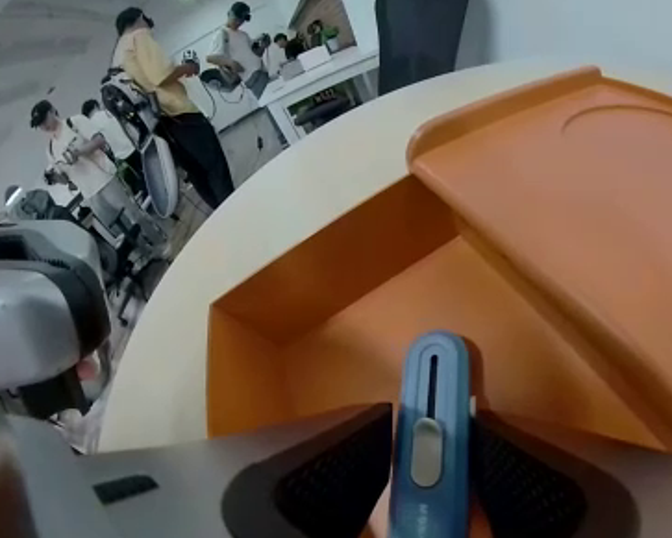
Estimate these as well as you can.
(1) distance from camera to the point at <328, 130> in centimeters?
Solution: Roughly 48.0cm.
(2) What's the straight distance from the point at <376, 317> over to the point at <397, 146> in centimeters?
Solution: Roughly 24.8cm.
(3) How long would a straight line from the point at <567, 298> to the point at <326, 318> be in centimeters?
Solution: Roughly 14.0cm.
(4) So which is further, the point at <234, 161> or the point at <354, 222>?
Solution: The point at <234, 161>.
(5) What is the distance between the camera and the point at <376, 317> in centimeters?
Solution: Roughly 16.1cm.
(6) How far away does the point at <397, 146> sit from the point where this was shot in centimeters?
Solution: Roughly 32.5cm.
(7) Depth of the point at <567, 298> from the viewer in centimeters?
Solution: Roughly 5.7cm.
